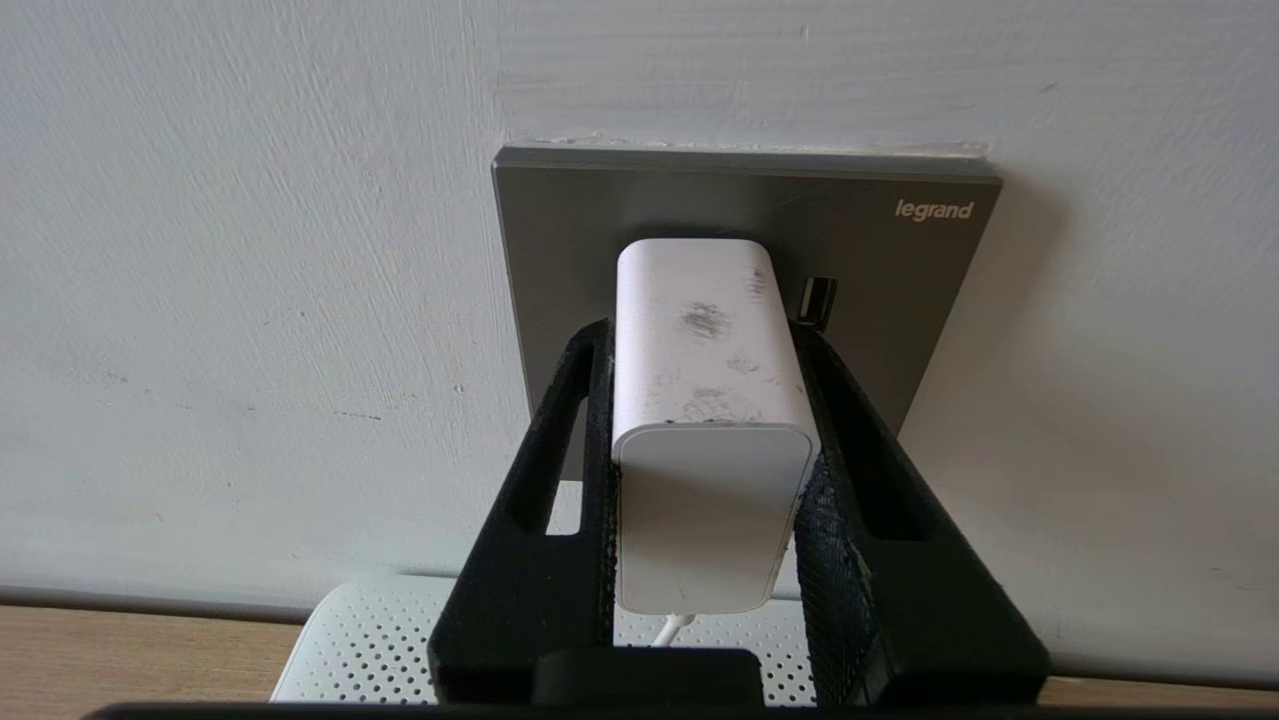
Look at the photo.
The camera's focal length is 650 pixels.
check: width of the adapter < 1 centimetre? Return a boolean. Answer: False
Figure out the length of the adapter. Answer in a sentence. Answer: The true length of the adapter, not its pixel size, is 7.0 centimetres.
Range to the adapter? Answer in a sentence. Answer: In this image, the depth of the adapter is roughly 9.1 centimetres.
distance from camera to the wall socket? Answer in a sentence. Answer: Looking through the camera, the wall socket is about 11.8 centimetres away.
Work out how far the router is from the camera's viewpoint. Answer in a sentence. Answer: From the viewpoint of this photo, the router is 20.5 centimetres away.
